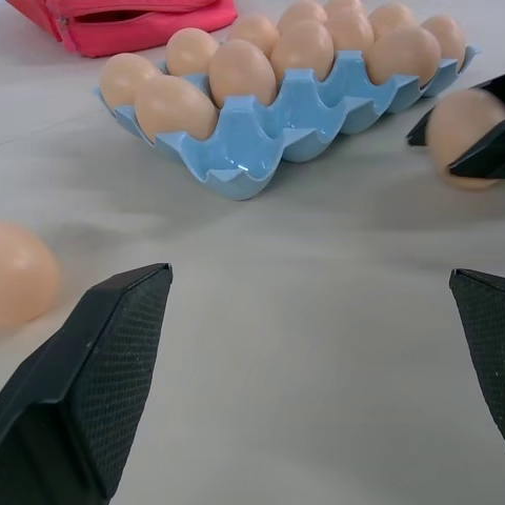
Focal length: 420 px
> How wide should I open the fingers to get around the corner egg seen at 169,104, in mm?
43
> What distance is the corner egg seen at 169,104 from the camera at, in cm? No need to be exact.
22
